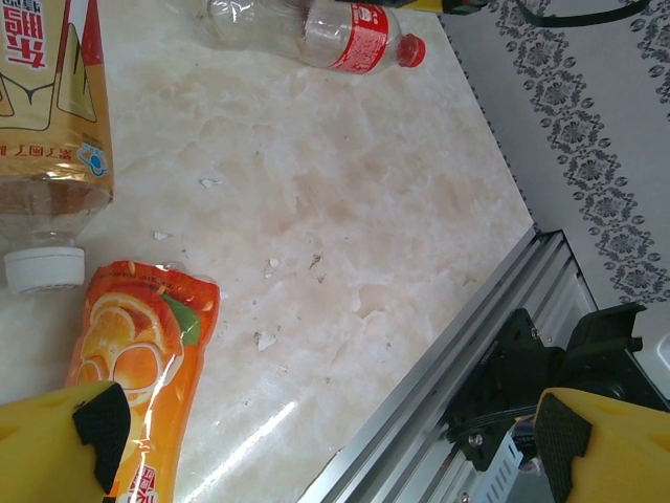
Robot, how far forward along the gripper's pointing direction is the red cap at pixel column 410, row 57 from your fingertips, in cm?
Roughly 40.1 cm.
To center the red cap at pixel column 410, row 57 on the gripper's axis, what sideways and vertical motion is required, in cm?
8.2 cm to the right / 7.0 cm up.
